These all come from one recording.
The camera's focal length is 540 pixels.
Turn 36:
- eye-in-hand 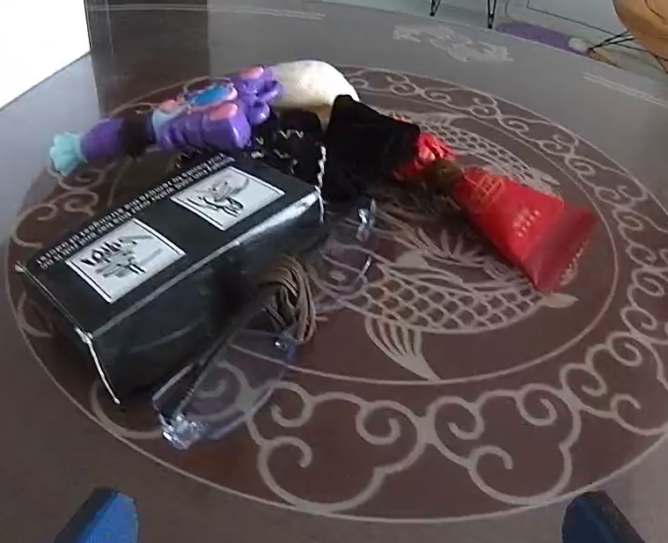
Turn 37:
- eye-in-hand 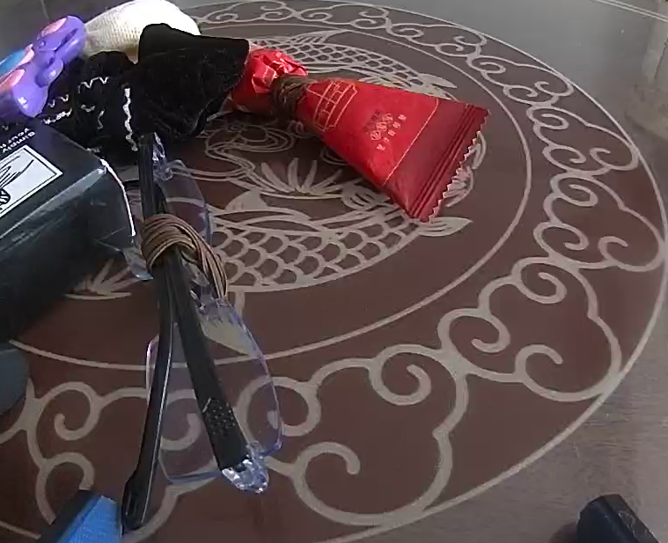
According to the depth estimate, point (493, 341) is 14 centimetres from the camera.
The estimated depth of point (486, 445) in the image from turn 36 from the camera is 16 centimetres.
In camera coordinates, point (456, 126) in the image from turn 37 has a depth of 17 centimetres.
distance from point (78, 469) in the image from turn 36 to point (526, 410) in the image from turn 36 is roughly 15 centimetres
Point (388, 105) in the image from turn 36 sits 34 centimetres from the camera.
